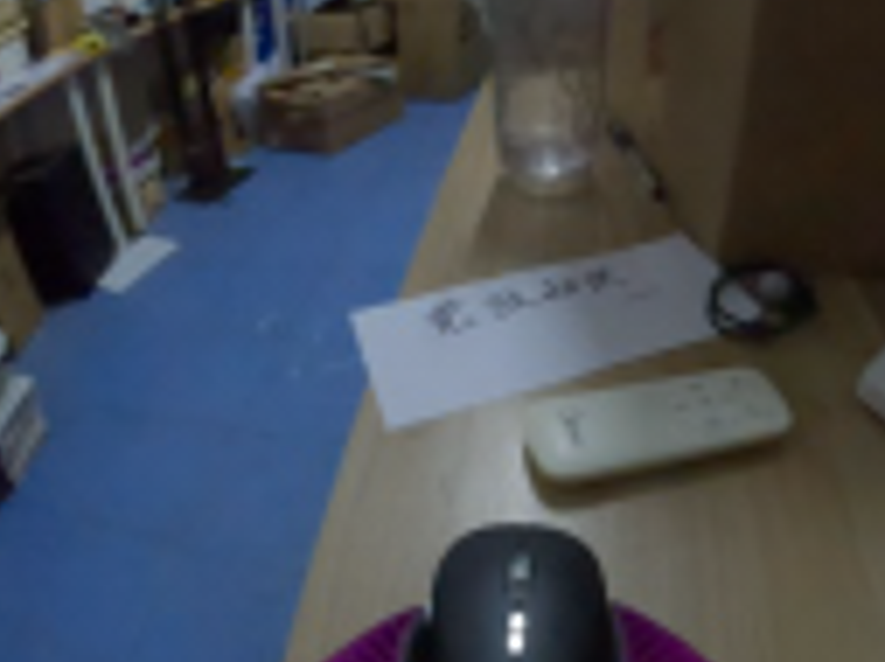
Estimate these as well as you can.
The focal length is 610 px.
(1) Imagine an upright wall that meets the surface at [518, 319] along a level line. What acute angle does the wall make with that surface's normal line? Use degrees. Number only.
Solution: 1
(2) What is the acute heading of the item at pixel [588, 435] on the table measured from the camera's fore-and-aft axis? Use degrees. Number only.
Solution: 86
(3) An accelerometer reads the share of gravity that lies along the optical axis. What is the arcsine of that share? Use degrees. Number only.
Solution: 39
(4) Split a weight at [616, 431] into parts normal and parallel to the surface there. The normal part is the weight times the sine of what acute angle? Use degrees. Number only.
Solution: 88
